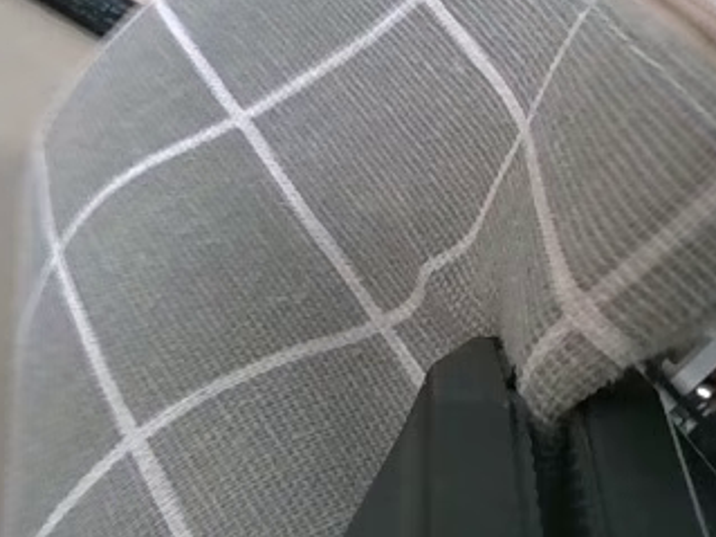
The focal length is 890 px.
Query: Report the depth value at the pouch at <299, 315>. Measure in meters. Answer in JSON.
Result: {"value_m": 0.121}
Query: Report the depth value at the surface at <340, 423>. Measure in meters. Answer in JSON.
Result: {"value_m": 0.108}
Query: Report the depth value at the surface at <362, 171>. Measure in meters. Answer in JSON.
Result: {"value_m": 0.128}
